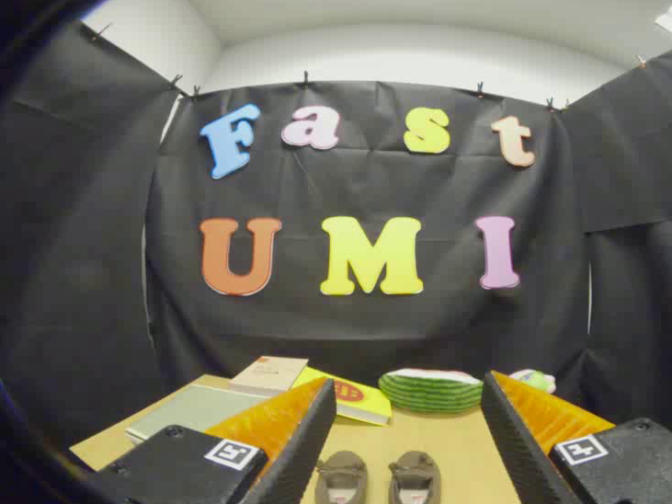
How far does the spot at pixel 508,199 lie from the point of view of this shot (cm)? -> 99.7 cm
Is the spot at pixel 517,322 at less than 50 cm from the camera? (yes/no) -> no
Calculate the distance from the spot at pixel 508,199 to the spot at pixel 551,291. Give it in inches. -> 17.9 in
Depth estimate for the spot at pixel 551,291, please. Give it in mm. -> 903 mm
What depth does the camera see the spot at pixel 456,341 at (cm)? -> 94.1 cm
